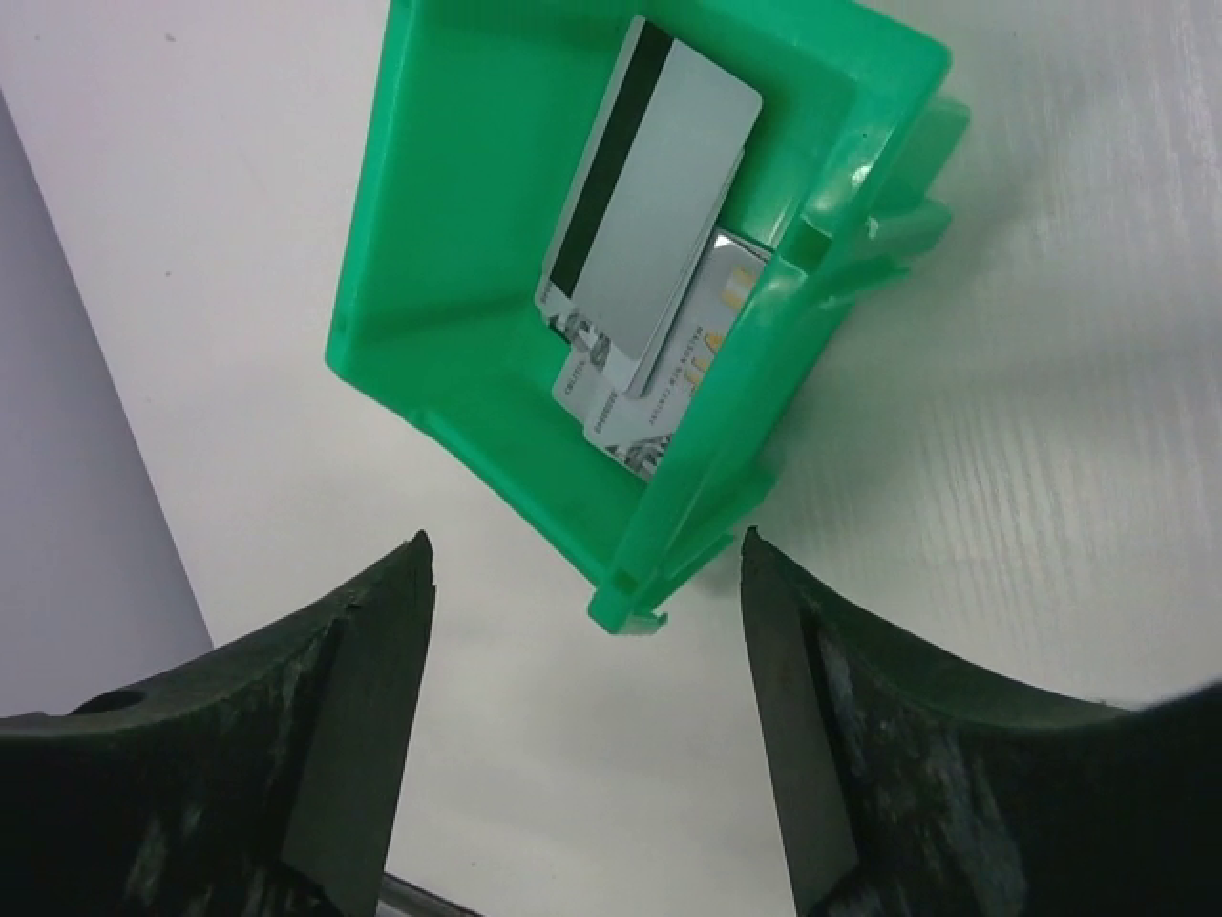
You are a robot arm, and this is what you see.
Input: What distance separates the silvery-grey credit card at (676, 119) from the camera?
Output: 20.9 cm
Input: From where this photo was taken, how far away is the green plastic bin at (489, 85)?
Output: 19.2 cm
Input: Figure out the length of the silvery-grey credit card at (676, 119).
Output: 8.5 cm
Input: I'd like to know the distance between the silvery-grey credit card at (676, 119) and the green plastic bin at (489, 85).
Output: 5.3 cm
